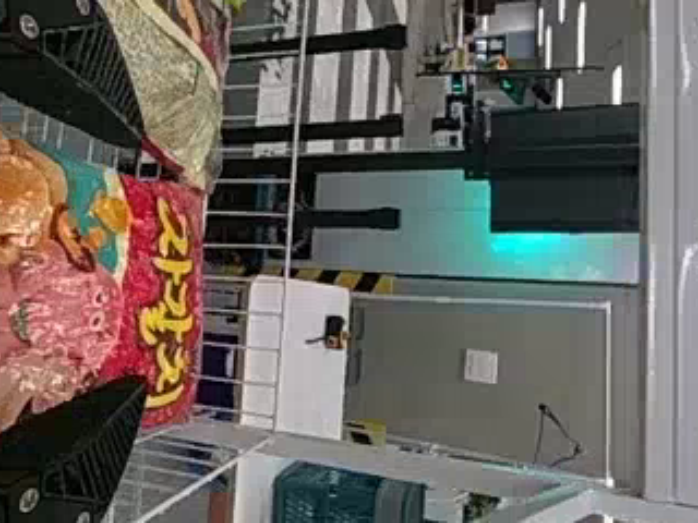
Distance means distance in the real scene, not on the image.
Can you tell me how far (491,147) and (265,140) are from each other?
0.864 metres

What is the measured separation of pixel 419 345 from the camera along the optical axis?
1.954 m

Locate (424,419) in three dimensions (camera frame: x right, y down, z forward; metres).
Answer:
(0.301, 0.638, 1.920)

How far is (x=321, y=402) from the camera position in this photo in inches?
44.23

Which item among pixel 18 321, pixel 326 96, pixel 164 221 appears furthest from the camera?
pixel 326 96

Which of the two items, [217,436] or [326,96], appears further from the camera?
[326,96]

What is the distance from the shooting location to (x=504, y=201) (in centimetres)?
127.7

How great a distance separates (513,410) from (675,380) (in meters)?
1.679

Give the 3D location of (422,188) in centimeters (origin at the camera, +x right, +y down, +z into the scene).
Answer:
(30.5, -30.7, 200.1)

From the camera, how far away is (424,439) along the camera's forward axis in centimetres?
191.2

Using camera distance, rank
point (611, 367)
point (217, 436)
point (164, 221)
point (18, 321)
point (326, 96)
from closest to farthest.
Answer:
point (18, 321)
point (164, 221)
point (217, 436)
point (611, 367)
point (326, 96)

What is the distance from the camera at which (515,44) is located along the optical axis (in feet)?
27.818

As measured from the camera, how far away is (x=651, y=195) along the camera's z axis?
1.002 feet

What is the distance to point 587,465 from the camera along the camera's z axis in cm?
176.1

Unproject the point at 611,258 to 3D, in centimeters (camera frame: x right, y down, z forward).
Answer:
(98.5, -1.2, 180.5)

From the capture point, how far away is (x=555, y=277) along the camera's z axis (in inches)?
72.91

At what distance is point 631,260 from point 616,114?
0.802m

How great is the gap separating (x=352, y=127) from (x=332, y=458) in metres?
1.436

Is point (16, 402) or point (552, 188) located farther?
point (552, 188)

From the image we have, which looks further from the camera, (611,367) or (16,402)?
(611,367)

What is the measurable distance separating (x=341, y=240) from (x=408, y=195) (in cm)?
35.1

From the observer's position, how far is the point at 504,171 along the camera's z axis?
1222mm

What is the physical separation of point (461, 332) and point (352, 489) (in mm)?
1156
